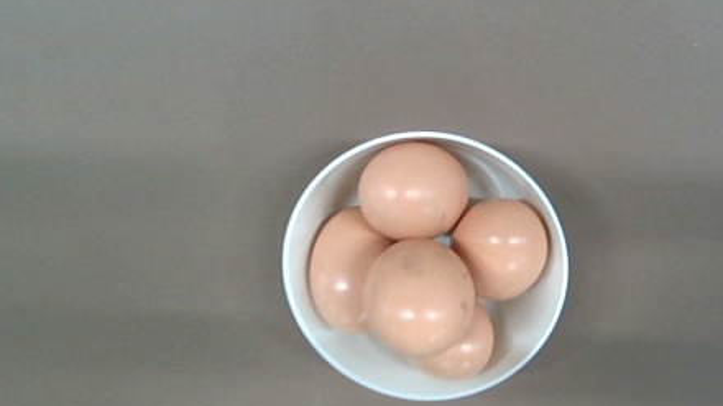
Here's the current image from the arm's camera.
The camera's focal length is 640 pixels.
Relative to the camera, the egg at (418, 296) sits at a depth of 23.0cm.
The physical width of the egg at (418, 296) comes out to 4.4cm.
